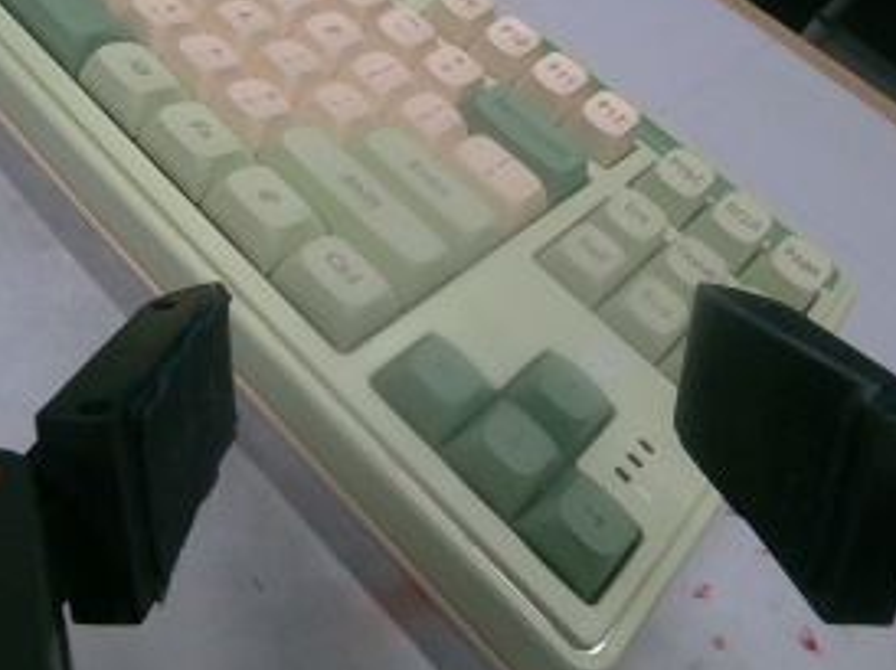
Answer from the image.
the Ctrl key at pixel <328, 282> width across = 2 centimeters
the keyboard at pixel <338, 145> observed depth = 17 centimeters
